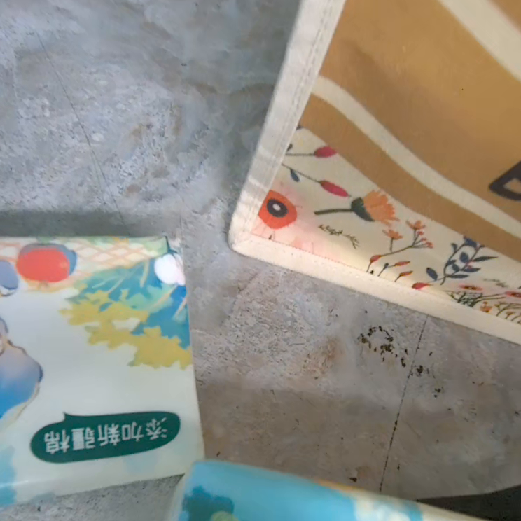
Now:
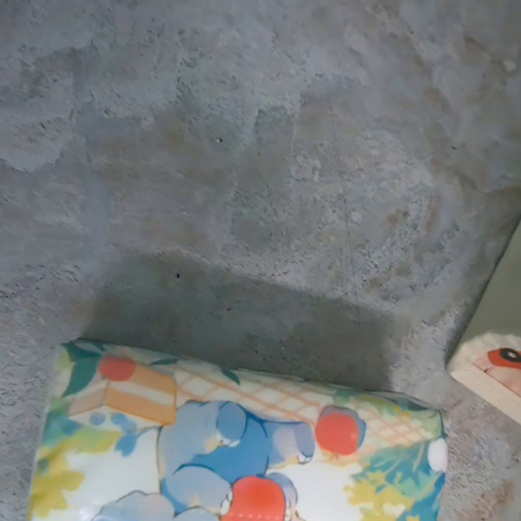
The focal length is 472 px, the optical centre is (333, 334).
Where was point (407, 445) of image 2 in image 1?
[128, 264]
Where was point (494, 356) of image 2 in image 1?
[266, 218]
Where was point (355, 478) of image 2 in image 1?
[72, 301]
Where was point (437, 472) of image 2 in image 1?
[171, 284]
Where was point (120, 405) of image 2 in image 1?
out of view
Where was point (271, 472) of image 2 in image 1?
out of view
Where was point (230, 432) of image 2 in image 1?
out of view
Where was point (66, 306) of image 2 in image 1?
out of view
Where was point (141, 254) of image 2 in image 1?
out of view
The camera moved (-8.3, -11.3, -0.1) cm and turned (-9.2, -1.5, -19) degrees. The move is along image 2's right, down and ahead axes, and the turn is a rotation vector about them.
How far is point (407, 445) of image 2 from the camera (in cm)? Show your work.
In image 1: (128, 264)
Lens distortion: small, but non-square pixels can throw off triangulation
Estimated depth ≈ 17.2 cm
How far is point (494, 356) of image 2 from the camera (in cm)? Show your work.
In image 1: (266, 218)
Lens distortion: small, but non-square pixels can throw off triangulation
Estimated depth ≈ 23.7 cm
